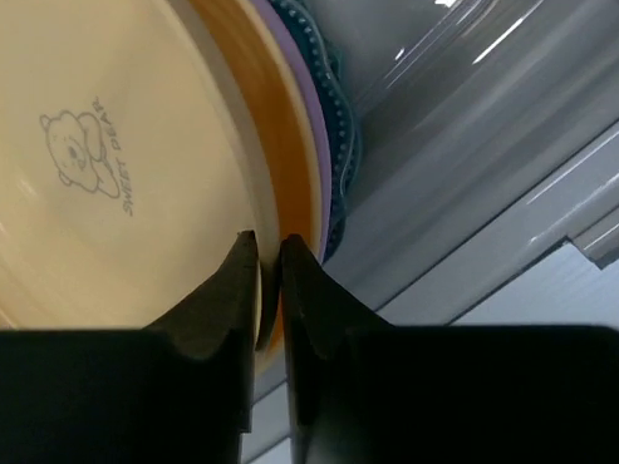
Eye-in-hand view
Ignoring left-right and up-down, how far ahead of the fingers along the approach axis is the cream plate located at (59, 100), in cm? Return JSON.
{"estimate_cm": 5.8}
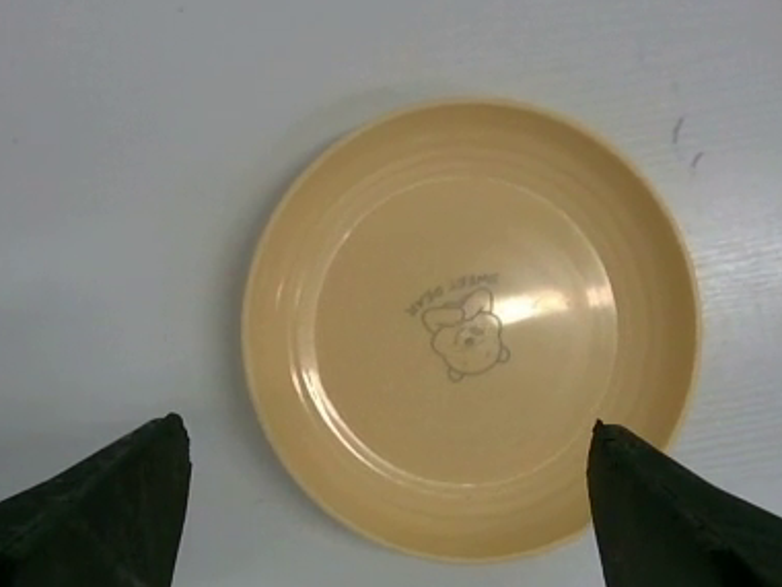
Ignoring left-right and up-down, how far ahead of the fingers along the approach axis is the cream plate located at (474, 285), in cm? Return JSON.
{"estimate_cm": 17.1}
